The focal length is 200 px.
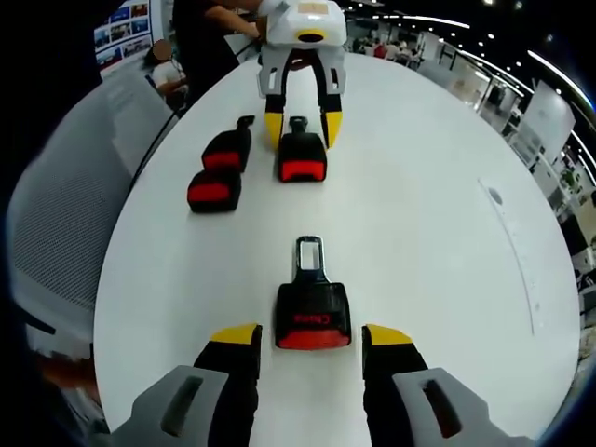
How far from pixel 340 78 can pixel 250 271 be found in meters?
0.229

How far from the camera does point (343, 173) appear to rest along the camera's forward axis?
0.222 meters

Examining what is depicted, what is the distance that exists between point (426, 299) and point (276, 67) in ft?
0.922

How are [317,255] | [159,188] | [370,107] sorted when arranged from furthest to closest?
[370,107] → [159,188] → [317,255]

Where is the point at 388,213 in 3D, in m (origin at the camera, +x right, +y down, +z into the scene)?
(0.088, -0.017, 0.194)

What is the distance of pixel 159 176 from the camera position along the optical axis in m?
0.217

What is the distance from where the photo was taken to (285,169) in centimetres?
19.1

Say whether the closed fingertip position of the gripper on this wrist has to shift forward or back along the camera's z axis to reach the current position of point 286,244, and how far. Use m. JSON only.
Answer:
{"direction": "forward", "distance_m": 0.046}

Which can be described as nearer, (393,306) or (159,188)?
(393,306)

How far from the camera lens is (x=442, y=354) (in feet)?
0.389

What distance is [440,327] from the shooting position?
132mm

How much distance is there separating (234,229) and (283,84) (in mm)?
169

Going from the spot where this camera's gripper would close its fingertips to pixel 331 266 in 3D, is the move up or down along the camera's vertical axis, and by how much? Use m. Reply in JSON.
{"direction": "up", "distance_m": 0.031}

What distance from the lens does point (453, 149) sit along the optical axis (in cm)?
29.2

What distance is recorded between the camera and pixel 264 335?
131 millimetres

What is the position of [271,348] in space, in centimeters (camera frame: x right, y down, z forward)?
(-2.5, 8.8, 12.6)

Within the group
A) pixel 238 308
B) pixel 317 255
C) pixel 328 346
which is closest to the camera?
pixel 328 346

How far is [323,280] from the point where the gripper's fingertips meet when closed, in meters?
0.031

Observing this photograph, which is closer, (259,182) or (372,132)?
(259,182)

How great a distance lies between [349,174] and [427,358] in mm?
211

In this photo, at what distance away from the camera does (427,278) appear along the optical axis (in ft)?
0.516

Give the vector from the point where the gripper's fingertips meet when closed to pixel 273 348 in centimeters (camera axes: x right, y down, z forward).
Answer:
(-2.7, 2.6, 0.1)

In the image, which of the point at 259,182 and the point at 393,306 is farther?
the point at 259,182

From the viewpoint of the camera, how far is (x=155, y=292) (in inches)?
5.47

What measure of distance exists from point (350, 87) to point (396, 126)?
0.735 feet

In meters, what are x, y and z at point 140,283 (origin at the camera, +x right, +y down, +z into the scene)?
(-0.164, 0.054, 0.141)

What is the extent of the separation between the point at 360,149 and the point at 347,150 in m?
0.021
